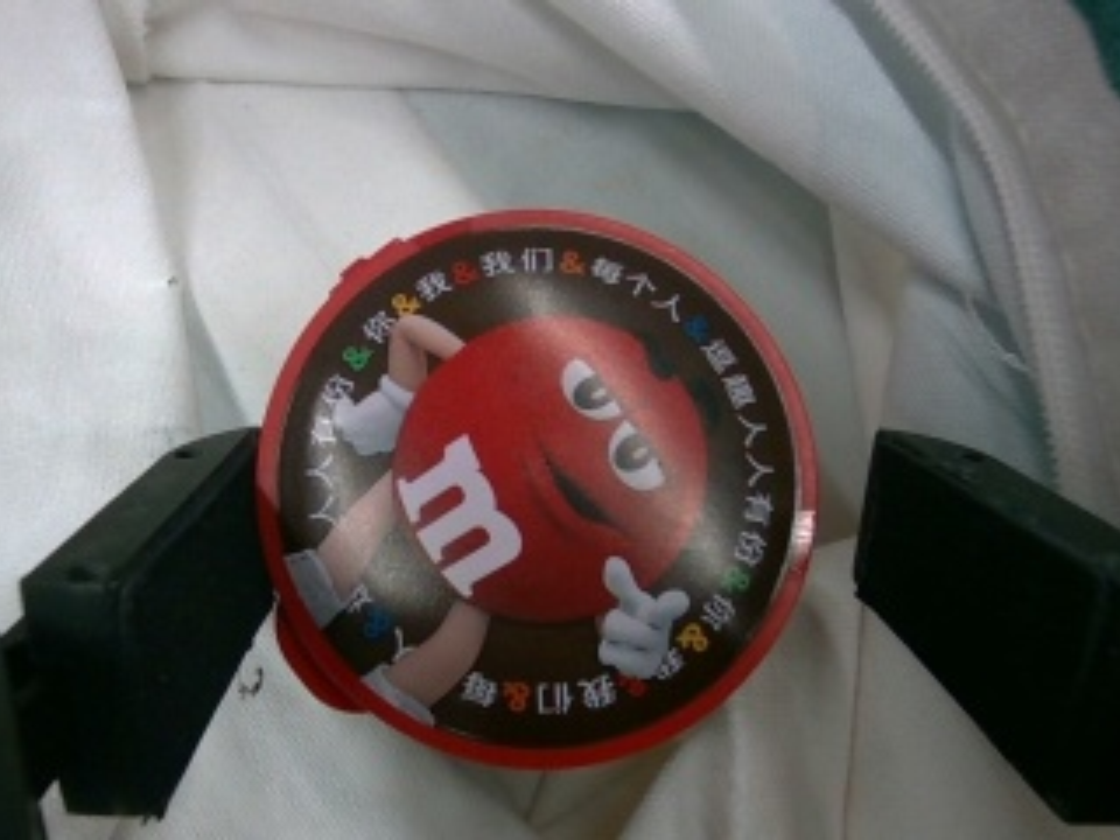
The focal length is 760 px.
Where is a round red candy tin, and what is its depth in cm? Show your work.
Pixel: (540, 460)
Edge pixels: (260, 488), (813, 488)
Size in the image = 813 - 260 = 553 px
True size ≈ 6.2 cm
Depth = focal length × true size / size in the image = 760 × 6.2 / 553 = 8.5 cm
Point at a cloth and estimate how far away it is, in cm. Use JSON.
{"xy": [50, 278], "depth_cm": 15.4}
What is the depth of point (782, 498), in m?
0.085
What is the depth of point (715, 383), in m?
0.087
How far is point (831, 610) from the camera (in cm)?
11.4
